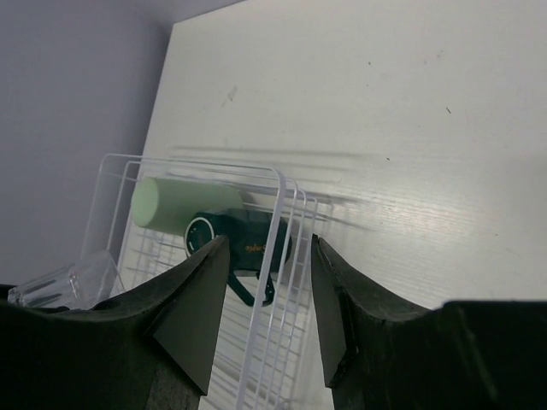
Q1. Depth of the green tumbler at (x=179, y=202) from the viewer? Measure in centimetres.
A1. 39.9 cm.

Q2. Does the mug at (x=244, y=240) lie beyond 20 cm of the camera? (Y/N)
A2. Y.

Q3. The surface at (x=515, y=226) and the surface at (x=432, y=161): which is further from the camera?
A3. The surface at (x=432, y=161).

Q4. From where this photo was taken, how far away is the surface at (x=235, y=173)? Measure in centimetres.
A4. 51.8 cm.

Q5. Distance of the surface at (x=438, y=231) from the lens? Measure in centimetres.
A5. 33.6 cm.

Q6. What's the camera depth reading for the surface at (x=330, y=172)? Measure in centimetres.
A6. 42.5 cm.

Q7. Tell me the distance from the viewpoint to the surface at (x=314, y=363). Measure in centimetres.
A7. 39.8 cm.

